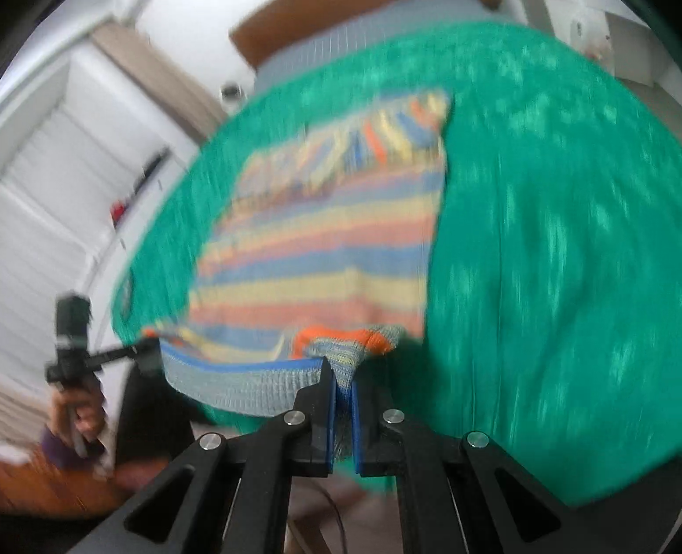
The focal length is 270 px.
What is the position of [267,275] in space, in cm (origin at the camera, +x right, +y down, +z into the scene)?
(-8.1, -0.2, 29.3)

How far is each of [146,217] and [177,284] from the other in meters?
1.798

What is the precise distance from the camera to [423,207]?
0.234m

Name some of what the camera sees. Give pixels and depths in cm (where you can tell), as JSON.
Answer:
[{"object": "striped garment", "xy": [319, 255], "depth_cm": 26.5}, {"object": "white slatted wall", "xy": [38, 211]}, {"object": "green cloth", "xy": [557, 255], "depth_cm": 15.4}]

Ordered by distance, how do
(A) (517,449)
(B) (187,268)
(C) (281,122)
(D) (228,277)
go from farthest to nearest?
(C) (281,122) → (B) (187,268) → (D) (228,277) → (A) (517,449)

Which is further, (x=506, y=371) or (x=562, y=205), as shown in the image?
(x=562, y=205)

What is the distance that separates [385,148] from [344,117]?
188 mm

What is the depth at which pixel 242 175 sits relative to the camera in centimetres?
52.1

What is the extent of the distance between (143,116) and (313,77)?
191.4 cm

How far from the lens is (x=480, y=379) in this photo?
150mm

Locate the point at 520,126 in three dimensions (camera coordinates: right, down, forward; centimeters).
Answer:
(21.5, -18.6, 23.6)

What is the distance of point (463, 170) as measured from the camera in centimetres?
24.2

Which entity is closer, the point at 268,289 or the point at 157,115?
the point at 268,289

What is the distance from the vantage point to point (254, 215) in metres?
0.388

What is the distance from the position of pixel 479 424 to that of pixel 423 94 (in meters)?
0.439

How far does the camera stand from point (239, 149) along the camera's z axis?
672 mm

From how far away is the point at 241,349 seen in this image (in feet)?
0.844

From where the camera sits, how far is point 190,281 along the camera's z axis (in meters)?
0.399
